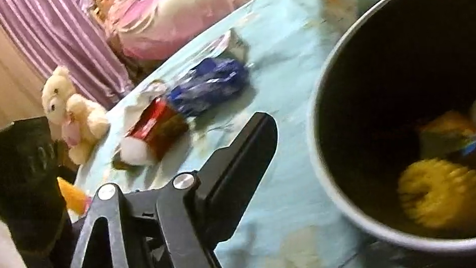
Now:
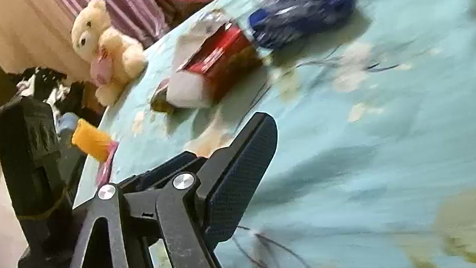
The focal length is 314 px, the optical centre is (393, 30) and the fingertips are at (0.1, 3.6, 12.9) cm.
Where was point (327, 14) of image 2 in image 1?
[224, 89]
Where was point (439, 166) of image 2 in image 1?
[285, 208]
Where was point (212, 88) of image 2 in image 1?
[152, 150]
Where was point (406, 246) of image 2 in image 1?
[264, 265]
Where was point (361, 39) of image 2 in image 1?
[248, 108]
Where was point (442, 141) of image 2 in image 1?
[288, 190]
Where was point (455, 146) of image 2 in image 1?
[297, 194]
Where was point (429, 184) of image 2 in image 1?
[278, 221]
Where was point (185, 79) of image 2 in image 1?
[132, 143]
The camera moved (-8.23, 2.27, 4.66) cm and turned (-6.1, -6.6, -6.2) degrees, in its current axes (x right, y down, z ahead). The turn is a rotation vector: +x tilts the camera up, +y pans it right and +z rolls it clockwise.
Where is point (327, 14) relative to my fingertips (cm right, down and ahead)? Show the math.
Same point in image 1: (224, 89)
Lens distortion: too large to triangulate
Estimated depth ≈ 23.9 cm
Right of the camera = (x - centre x) × depth / focal length = (327 - 393) × 23.9 / 314 = -5.0 cm
Down from the camera = (y - centre y) × depth / focal length = (14 - 30) × 23.9 / 314 = -1.2 cm
From the fingertips = (right, down, depth) - fingertips = (-5.0, -1.2, 23.9) - (0.1, 3.6, 12.9) = (-5.1, -4.8, 11.0) cm
Is that point where the fingertips would close? no
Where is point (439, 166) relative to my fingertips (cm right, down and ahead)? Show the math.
Same point in image 1: (285, 208)
Lens distortion: too large to triangulate
Estimated depth ≈ 14.1 cm
Right of the camera ≈ 2.2 cm
Down from the camera ≈ 6.6 cm
From the fingertips = (right, down, depth) - fingertips = (2.2, 6.6, 14.1) - (0.1, 3.6, 12.9) = (2.1, 3.0, 1.2) cm
Is that point where the fingertips would close? no
